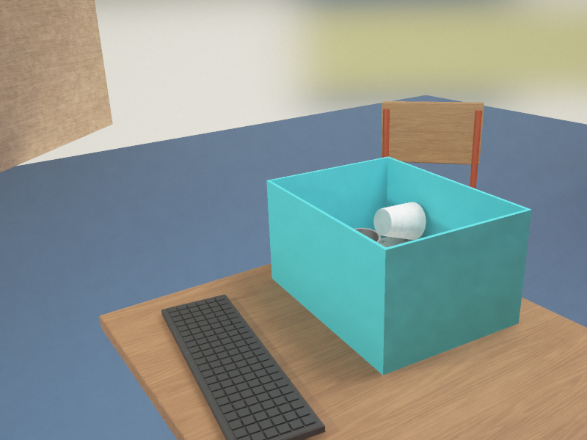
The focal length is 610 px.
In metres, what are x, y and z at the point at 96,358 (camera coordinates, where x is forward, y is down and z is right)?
(2.390, 0.544, -0.771)

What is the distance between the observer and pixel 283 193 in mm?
1167

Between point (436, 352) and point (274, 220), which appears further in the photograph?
point (274, 220)

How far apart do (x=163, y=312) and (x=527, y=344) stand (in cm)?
65.9

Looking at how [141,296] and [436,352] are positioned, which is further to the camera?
[141,296]

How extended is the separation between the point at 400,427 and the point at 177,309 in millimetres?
498

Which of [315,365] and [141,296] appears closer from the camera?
[315,365]

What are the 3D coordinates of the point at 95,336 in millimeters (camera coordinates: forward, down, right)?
(2540, 487, -825)

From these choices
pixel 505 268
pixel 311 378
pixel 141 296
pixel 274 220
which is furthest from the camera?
pixel 141 296

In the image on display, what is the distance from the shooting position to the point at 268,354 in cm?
101.7

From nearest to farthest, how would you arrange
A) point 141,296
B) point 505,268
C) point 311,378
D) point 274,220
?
point 311,378
point 505,268
point 274,220
point 141,296

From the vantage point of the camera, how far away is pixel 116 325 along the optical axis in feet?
3.774

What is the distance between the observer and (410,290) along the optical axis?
0.946m

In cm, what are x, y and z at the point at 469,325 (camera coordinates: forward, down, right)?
(104.0, 17.9, 29.9)

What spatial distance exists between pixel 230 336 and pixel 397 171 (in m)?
0.524

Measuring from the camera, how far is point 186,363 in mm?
1027

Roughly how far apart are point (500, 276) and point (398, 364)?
235mm

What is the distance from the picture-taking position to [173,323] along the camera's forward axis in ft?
3.677

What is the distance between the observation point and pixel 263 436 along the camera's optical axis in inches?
32.70

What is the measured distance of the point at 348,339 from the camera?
105.4cm

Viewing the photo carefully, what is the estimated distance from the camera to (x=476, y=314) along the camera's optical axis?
104.0cm

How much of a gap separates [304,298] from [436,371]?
302 millimetres

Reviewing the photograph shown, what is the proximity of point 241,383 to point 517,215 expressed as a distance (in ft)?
1.723
